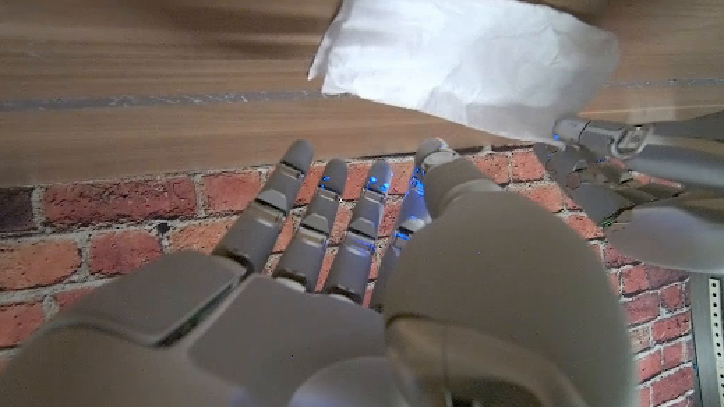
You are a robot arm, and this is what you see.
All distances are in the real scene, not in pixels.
The segment joining pixel (x=515, y=165) and pixel (x=194, y=301) has a length of 27.4 in.
Measured from the camera, the closer of pixel (x=91, y=280) and pixel (x=276, y=226) is pixel (x=276, y=226).
In the depth comparison of pixel (x=194, y=301) and pixel (x=667, y=172), the closer one is pixel (x=194, y=301).
